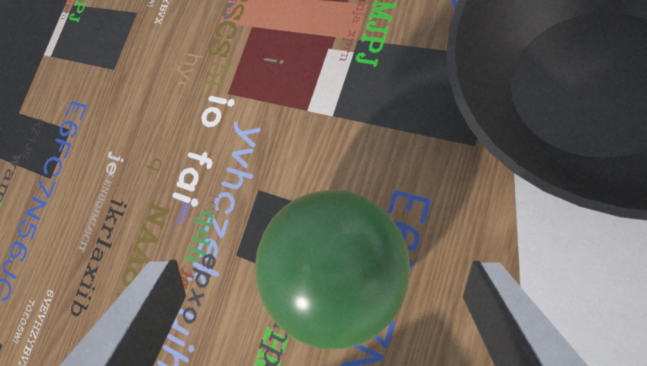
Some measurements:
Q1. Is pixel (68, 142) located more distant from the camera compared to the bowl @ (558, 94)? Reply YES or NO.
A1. YES

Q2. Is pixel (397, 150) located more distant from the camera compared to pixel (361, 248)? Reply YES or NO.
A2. YES

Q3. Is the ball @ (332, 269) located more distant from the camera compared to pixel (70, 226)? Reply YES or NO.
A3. NO

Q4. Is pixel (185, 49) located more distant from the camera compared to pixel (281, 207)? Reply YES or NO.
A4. YES

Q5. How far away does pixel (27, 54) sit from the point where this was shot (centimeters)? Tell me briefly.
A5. 182.8 cm, roughly.

